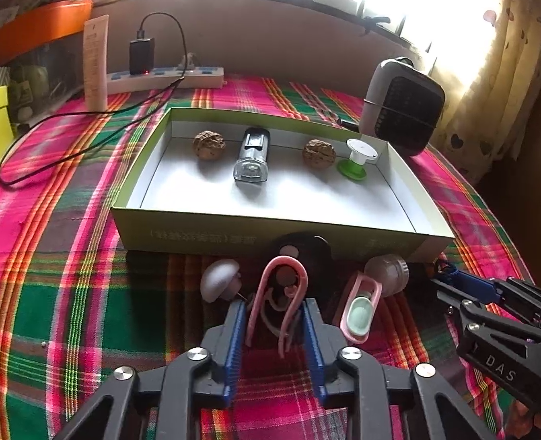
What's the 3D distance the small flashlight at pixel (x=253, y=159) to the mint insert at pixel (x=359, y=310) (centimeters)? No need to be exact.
About 13 centimeters, straight-line.
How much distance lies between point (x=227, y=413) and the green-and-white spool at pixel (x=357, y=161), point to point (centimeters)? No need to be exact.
approx 23 centimeters
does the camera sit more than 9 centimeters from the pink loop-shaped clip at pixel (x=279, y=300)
Yes
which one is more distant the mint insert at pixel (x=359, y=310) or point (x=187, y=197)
I'd go with point (x=187, y=197).
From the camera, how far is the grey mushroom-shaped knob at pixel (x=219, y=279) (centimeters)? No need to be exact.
Roughly 12 centimeters.
